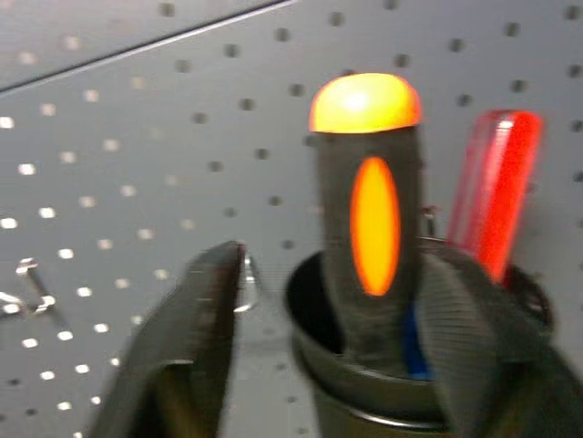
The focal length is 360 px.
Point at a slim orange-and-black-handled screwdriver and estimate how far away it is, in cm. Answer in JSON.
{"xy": [365, 116], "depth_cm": 8.0}
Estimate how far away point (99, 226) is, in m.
0.21
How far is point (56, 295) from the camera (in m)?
0.23
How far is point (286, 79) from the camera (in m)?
0.18
